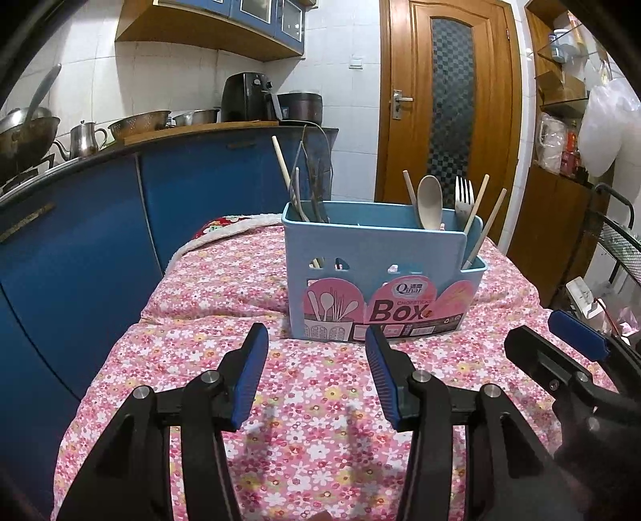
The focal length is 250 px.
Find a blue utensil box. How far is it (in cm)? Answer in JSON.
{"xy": [388, 272], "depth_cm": 18.5}
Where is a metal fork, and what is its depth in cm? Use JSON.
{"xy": [464, 192], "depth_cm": 22.4}
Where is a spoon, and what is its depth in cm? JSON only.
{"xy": [428, 194], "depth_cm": 21.1}
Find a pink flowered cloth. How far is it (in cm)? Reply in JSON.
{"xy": [317, 445], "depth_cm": 13.4}
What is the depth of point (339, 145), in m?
1.41
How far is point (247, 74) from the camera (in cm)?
82.3
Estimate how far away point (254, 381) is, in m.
0.09
